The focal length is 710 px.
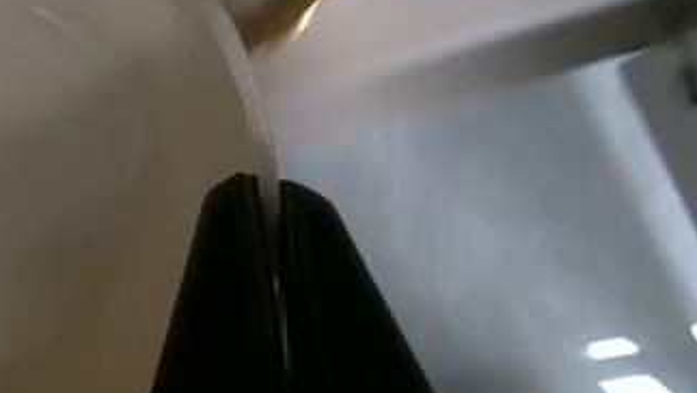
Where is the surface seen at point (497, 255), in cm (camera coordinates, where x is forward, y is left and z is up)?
(68.3, -13.2, -5.5)

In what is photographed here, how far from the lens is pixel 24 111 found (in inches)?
6.98

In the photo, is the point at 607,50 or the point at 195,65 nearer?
the point at 195,65

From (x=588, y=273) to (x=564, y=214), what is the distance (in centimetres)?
5.6

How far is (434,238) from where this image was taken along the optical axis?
68.7 centimetres

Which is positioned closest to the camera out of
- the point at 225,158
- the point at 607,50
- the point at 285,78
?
the point at 225,158

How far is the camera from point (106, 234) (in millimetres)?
183

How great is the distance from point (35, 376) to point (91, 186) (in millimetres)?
54

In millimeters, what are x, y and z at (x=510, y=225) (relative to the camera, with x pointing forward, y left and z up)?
(680, -143, -27)

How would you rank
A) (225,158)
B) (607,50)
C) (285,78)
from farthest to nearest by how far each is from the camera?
(607,50) → (285,78) → (225,158)

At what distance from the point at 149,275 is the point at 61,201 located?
0.113ft

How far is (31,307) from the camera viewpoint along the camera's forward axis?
0.185 m

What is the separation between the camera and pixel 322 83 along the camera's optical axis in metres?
0.274

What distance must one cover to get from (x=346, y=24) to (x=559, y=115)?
43.7cm

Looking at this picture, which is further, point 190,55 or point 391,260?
point 391,260

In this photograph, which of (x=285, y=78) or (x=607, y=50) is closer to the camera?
(x=285, y=78)

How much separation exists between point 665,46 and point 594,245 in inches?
11.03

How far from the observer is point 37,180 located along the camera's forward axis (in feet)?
0.598

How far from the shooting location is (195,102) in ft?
0.530

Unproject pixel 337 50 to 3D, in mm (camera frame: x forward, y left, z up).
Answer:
(273, 5, 55)

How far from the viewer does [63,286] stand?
0.610 feet

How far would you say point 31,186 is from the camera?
183mm

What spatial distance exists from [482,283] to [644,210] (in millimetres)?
149
